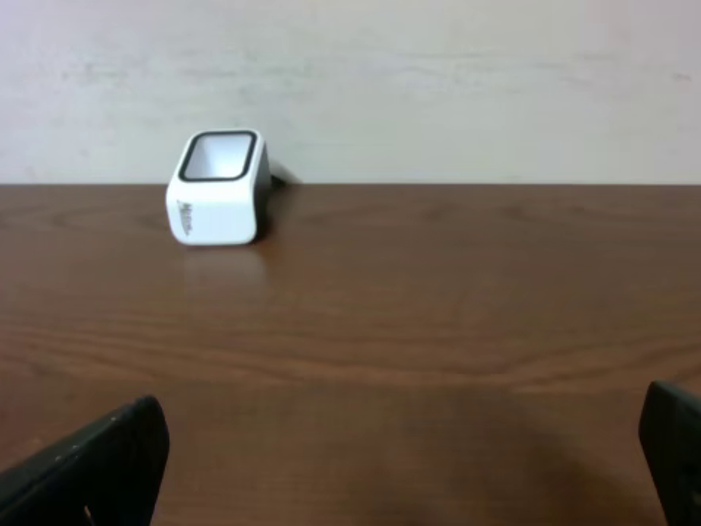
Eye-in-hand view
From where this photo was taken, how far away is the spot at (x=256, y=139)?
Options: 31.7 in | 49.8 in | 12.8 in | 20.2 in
20.2 in
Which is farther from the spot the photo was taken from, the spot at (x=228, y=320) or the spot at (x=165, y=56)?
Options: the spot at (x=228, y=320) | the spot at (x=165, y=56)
the spot at (x=165, y=56)
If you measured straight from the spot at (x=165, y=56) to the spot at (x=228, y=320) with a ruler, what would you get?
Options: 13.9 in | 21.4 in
13.9 in
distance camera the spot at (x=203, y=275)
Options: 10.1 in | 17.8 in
17.8 in
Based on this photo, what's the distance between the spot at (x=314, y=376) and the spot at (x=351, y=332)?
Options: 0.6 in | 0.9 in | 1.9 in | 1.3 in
1.9 in
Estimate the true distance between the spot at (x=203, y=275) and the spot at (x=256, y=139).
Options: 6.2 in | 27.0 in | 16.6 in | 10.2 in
6.2 in
